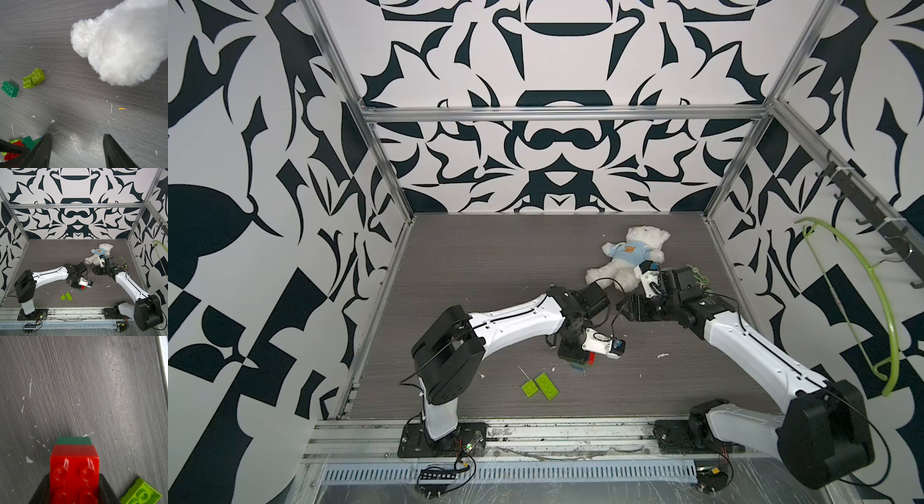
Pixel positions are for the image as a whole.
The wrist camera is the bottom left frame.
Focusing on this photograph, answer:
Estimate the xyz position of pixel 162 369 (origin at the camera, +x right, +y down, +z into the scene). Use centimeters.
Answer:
(9.5, -5.9, 15.4)

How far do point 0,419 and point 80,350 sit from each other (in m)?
0.13

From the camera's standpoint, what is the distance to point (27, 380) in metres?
0.14

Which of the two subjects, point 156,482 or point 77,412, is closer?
point 77,412

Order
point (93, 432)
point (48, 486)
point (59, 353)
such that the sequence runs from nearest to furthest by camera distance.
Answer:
1. point (48, 486)
2. point (59, 353)
3. point (93, 432)

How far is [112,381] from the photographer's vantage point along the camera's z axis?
0.15 m

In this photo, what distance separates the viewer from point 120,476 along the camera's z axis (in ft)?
0.57

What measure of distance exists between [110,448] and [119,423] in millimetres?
34

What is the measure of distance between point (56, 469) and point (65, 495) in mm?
15

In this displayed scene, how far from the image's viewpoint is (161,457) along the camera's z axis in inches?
6.94

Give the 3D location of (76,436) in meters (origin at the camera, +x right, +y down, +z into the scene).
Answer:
(-0.010, 0.019, 0.157)

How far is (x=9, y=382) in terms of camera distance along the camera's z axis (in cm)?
13.5

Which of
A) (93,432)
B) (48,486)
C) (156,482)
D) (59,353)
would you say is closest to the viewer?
(48,486)

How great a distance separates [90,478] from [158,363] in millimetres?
152

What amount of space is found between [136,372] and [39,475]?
6.99 inches

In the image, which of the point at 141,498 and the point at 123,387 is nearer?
the point at 123,387

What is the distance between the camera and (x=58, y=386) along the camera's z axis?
14.2 cm

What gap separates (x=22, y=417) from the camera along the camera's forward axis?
144 mm

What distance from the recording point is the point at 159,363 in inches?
5.99

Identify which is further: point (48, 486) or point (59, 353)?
point (59, 353)

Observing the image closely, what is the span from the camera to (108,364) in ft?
0.48

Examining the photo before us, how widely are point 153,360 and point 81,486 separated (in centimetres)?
15.6

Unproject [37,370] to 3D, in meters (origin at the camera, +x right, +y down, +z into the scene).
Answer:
(-0.057, -0.056, 0.136)
